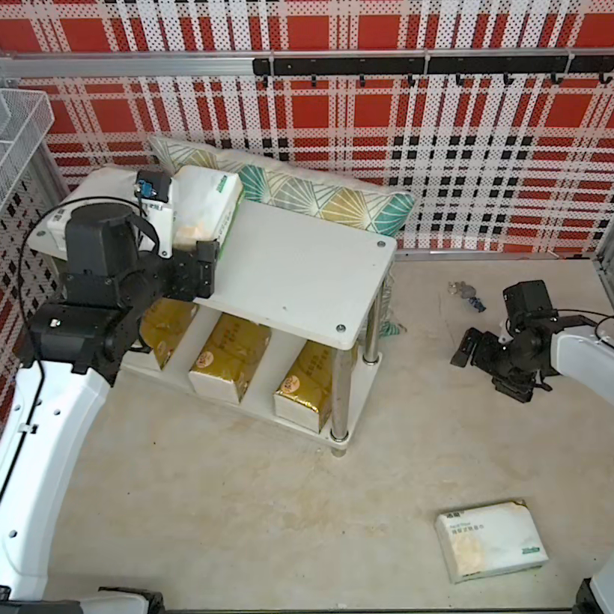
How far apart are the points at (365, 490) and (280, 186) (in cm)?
50.9
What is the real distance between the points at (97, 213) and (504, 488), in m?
0.745
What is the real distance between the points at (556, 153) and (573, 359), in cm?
58.1
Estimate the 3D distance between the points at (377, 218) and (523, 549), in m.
0.519
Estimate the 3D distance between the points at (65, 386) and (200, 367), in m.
0.431
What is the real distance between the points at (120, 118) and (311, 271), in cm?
54.2
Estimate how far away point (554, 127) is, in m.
1.048
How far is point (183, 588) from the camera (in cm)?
82.6
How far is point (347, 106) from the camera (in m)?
1.010
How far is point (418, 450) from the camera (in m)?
0.947
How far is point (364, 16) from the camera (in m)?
0.876
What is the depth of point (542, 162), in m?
1.111
